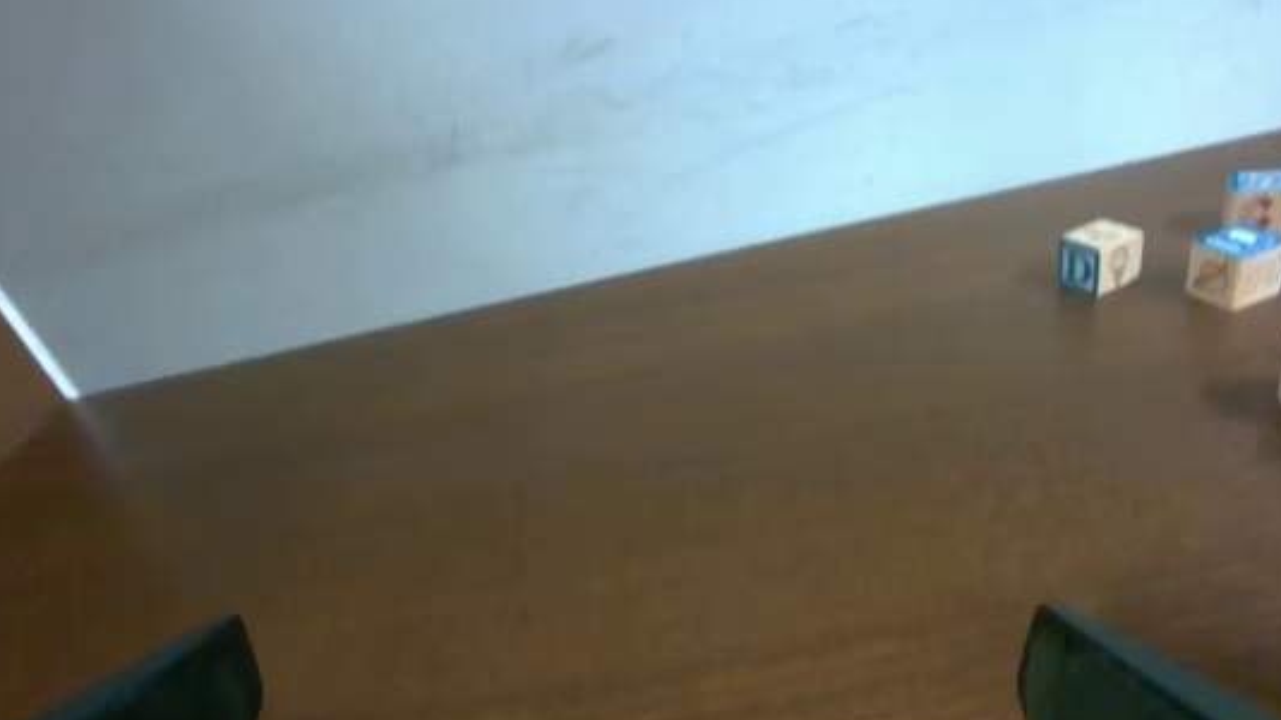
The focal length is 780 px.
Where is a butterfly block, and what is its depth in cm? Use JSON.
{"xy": [1236, 265], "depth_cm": 39.3}
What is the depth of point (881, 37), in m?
0.54
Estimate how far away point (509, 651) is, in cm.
32.5
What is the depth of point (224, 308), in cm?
65.6
